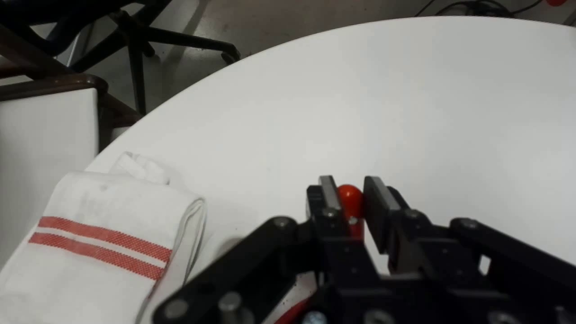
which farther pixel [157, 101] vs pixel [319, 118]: Pixel [157, 101].
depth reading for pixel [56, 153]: 55.7 cm.
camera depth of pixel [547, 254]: 10.6 cm.
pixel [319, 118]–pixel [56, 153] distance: 47.7 cm.
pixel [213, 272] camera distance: 9.5 cm.
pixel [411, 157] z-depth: 30.9 cm.
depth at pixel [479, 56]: 33.4 cm.
